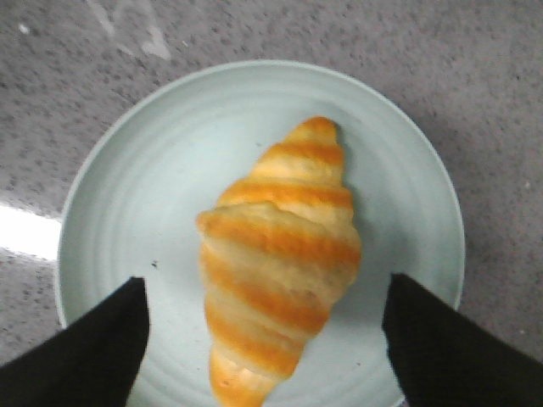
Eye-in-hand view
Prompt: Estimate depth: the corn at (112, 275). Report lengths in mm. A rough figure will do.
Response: no corn in this image

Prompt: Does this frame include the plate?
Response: yep

